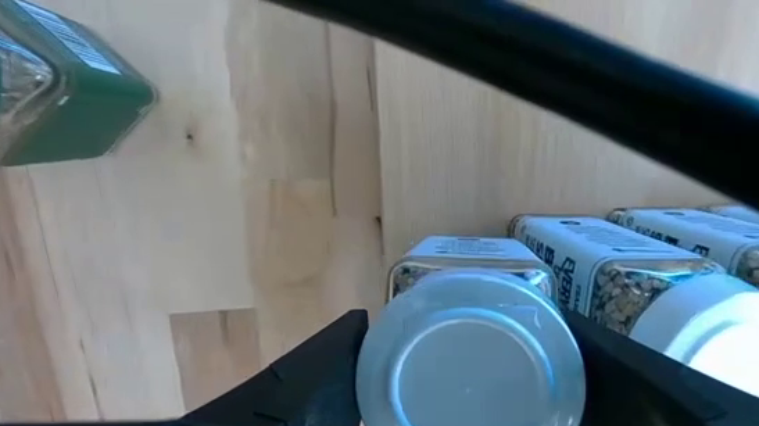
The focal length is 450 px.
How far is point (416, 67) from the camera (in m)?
0.178
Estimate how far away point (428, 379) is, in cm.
8.1
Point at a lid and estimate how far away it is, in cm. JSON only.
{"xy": [471, 382], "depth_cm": 8.1}
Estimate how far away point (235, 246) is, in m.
0.229
